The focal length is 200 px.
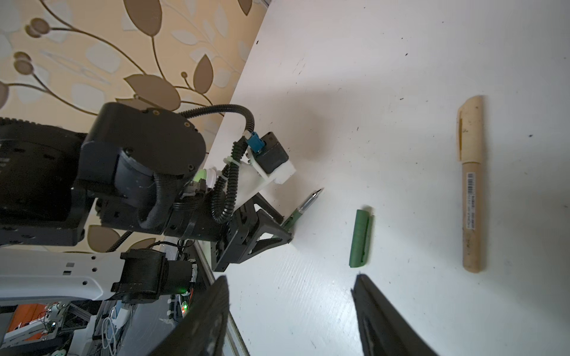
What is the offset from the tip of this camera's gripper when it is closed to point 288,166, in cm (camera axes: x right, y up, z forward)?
(-0.2, 5.7, 12.5)

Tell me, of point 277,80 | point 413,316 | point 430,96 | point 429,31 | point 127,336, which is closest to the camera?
point 413,316

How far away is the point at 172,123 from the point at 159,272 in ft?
1.191

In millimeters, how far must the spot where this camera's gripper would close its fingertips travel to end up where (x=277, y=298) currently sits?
217

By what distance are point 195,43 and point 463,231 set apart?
2.451 feet

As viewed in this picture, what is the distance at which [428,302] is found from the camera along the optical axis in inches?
6.57

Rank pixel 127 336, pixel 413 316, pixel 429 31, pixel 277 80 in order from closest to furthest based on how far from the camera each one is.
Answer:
pixel 413 316
pixel 429 31
pixel 277 80
pixel 127 336

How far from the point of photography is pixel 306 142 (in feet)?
1.078

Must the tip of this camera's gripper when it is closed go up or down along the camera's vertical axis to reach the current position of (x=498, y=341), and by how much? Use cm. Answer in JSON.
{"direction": "down", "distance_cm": 5.8}

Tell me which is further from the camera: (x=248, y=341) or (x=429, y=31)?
(x=248, y=341)

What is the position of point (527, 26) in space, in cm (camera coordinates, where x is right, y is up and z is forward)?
(20.5, 11.9, 17.3)

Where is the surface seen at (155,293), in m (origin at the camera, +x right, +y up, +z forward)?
(-0.259, -0.215, 0.379)

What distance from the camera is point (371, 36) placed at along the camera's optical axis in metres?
0.297

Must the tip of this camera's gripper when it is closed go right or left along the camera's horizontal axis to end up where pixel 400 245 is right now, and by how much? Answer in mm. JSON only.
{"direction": "right", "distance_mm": 106}

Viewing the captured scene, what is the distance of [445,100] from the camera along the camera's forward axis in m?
0.202

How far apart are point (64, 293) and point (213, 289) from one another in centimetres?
38.6

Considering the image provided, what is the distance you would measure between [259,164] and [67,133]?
153 mm

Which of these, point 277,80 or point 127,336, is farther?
point 127,336

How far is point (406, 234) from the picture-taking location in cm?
19.2

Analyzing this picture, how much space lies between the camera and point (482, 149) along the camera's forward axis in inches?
6.72

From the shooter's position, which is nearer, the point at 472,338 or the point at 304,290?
the point at 472,338

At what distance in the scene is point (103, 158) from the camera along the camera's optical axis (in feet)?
0.441

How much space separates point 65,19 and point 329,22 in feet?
1.933

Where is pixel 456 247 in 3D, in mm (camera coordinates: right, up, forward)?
(135, -58, 165)

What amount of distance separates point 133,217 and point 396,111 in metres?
0.290

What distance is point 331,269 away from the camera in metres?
0.236

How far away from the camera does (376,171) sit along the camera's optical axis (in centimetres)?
23.1
